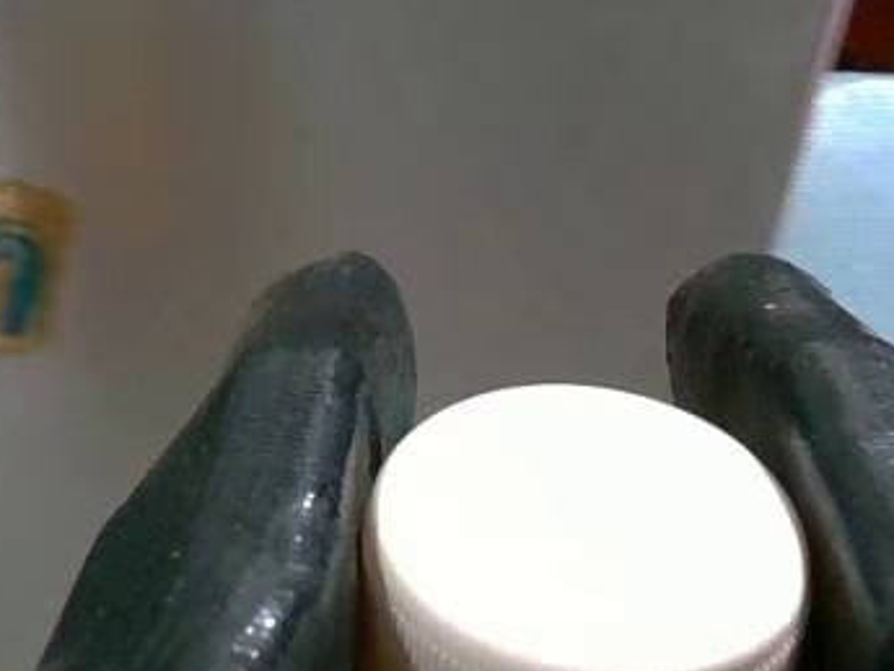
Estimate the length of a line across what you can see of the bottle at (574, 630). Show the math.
Actual size ≈ 2.6 cm
Edges: (364, 623), (799, 638)
Apparent size = √((799 - 364)² + (638 - 623)²) = 435 px
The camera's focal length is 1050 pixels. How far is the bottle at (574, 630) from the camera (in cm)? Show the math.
Distance = focal length × actual size / apparent size = 1050 × 2.6 / 435 = 6.3 cm
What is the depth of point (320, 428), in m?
0.068
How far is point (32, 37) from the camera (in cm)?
22.7
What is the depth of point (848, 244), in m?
0.802
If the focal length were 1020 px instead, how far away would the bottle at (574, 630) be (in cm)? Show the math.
Distance = focal length × actual size / apparent size = 1020 × 2.6 / 435 = 6.1 cm
